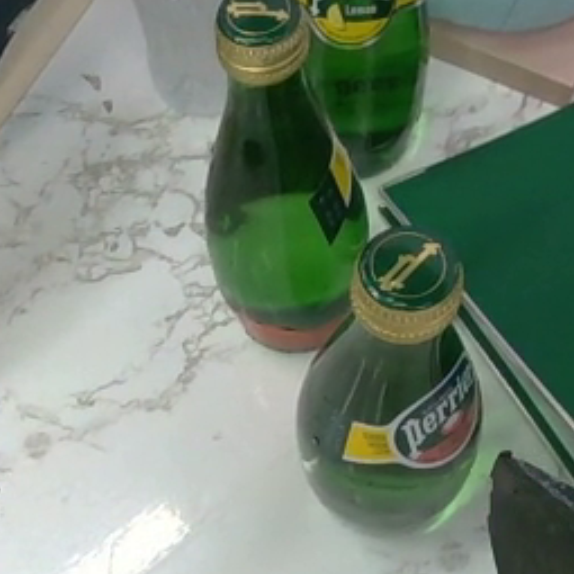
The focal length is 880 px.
Suppose a lens blur is added that grows stronger with distance from the camera. Which of the green-capped bottle at (287, 219) or the bottle cap at (406, 293) would be less blurred? Answer in JSON. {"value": "the bottle cap"}
Sorting items by how far they are from the camera, closest first, does the bottle cap at (406, 293) come after the green-capped bottle at (287, 219)? Answer in JSON. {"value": "no"}
If a robot correctly reported which side of the bottle cap at (406, 293) the green-capped bottle at (287, 219) is on, what did it report, left or right? Answer in JSON. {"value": "left"}
To fill a windowsill from end to end, which would you need a greater number of, the bottle cap at (406, 293) or the green-capped bottle at (287, 219)? Answer in JSON. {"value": "the bottle cap"}
If columns are counted from the image's right edge, is the green-capped bottle at (287, 219)'s column number minus the bottle cap at (406, 293)'s negative or positive? Answer in JSON. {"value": "positive"}
